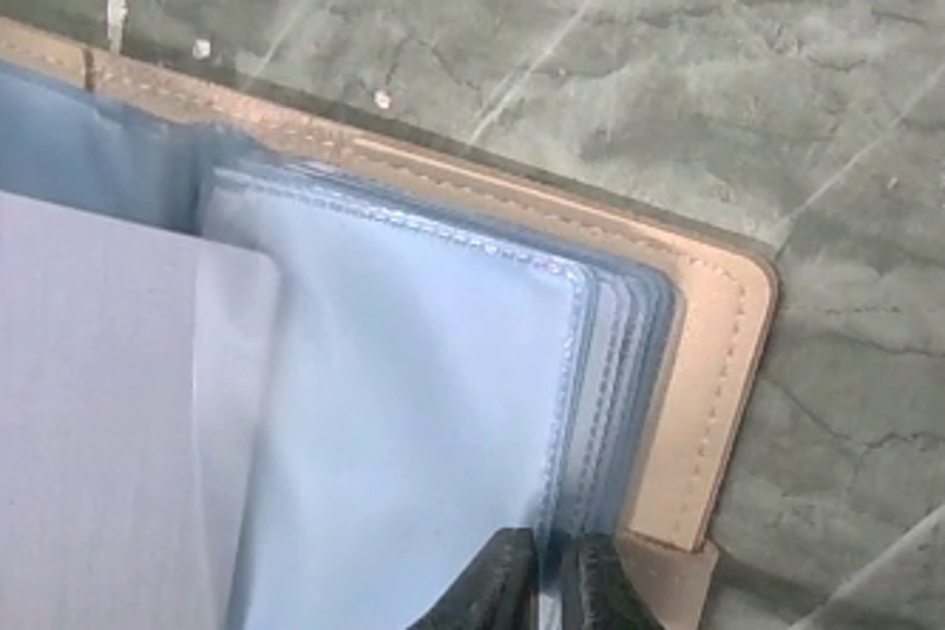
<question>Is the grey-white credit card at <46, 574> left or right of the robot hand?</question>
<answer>Left!</answer>
